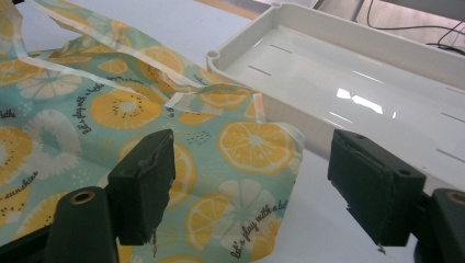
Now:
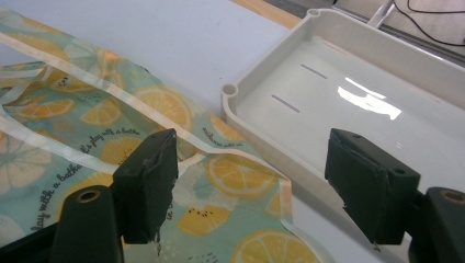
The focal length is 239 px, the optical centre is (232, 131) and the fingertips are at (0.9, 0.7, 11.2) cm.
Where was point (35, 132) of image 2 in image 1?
[67, 66]
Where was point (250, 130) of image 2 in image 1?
[231, 79]
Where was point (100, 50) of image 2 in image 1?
[113, 21]
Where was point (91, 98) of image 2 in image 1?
[104, 57]
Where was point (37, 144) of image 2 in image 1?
[70, 72]
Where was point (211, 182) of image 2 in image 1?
[201, 101]
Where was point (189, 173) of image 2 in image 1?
[184, 98]
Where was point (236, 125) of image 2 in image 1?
[220, 75]
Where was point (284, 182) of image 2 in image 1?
[256, 94]
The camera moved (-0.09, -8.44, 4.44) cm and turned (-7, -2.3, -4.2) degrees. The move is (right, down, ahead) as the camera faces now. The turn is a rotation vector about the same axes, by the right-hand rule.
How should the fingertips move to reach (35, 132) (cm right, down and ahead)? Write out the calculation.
In image 1: (67, 66)
Lens distortion: small
With the camera's turn undone = (67, 66) rotated by (7, 2.3, 4.2) degrees = (80, 24)
Disparity in y = 24 - 132 = -108 px
Pixels from centre = 24 - 131 = -107 px
Depth = (focal length · move down - pixels from centre · move ahead) / disparity = (239 · (-8.44) - (-107) · 4.44) / (-108) = (-2017.16 - (-475.08)) / (-108) = -1542.08 / (-108) = 14.3 cm
Right of the camera = (x - centre x) · depth / focal length = (35 - 232) · 14.3 / 239 = -11.8 cm
Down from the camera = (y - centre y) · depth / focal length = (132 - 131) · 14.3 / 239 = 0.1 cm
From the fingertips = (right, down, depth) - fingertips = (-11.8, 0.1, 14.3) - (0.9, 0.7, 11.2) = (-12.7, -0.6, 3.1) cm
Is that point where the fingertips would close? no
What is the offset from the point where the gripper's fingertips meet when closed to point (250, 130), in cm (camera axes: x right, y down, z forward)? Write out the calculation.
In image 1: (231, 79)
Lens distortion: small
With the camera's turn undone = (231, 79) rotated by (7, 2.3, 4.2) degrees = (246, 48)
Disparity in y = 48 - 130 = -82 px
Pixels from centre = 48 - 131 = -83 px
Depth = (focal length · move down - pixels from centre · move ahead) / disparity = (239 · (-8.44) - (-83) · 4.44) / (-82) = (-2017.16 - (-368.52)) / (-82) = -1648.64 / (-82) = 20.1 cm
Right of the camera = (x - centre x) · depth / focal length = (250 - 232) · 20.1 / 239 = 1.5 cm
Down from the camera = (y - centre y) · depth / focal length = (130 - 131) · 20.1 / 239 = -0.1 cm
From the fingertips = (right, down, depth) - fingertips = (1.5, -0.1, 20.1) - (0.9, 0.7, 11.2) = (0.6, -0.8, 8.9) cm
Is that point where the fingertips would close? no
